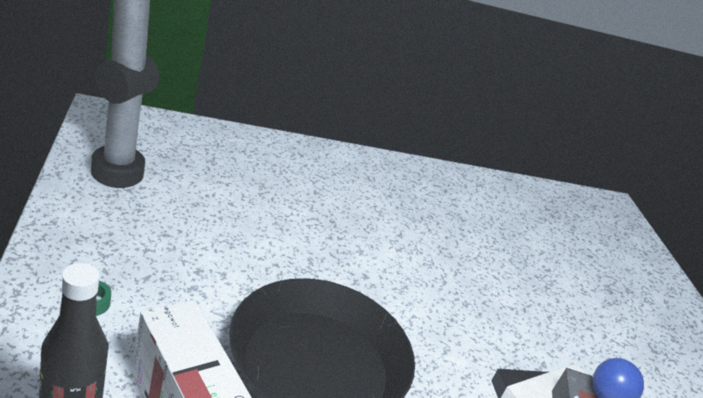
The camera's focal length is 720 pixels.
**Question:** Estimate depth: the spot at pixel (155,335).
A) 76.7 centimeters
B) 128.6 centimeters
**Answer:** A

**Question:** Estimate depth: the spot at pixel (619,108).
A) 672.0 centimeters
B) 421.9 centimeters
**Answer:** B

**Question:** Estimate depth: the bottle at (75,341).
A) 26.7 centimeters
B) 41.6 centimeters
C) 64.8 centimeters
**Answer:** C

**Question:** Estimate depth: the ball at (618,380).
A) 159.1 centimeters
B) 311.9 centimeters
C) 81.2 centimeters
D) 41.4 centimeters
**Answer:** C

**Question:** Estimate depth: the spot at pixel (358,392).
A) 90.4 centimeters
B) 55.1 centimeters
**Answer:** A

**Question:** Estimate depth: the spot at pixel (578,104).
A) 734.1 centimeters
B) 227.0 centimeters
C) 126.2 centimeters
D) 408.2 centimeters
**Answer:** D

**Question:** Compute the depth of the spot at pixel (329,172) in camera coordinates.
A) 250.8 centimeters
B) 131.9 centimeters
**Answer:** B

